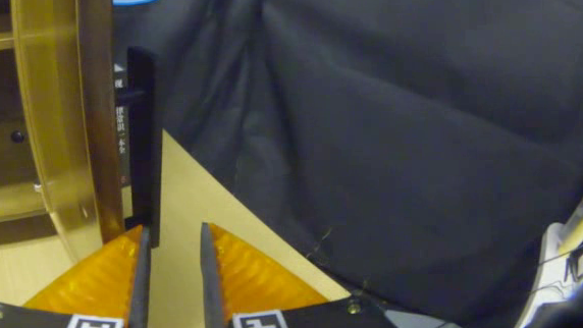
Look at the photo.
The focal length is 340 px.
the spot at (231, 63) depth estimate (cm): 92.0
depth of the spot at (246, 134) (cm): 113.7
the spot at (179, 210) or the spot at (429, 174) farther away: spot at (429, 174)
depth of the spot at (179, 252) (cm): 49.1
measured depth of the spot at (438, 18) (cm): 61.4
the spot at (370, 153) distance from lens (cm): 84.0
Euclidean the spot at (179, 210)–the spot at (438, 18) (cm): 69.7
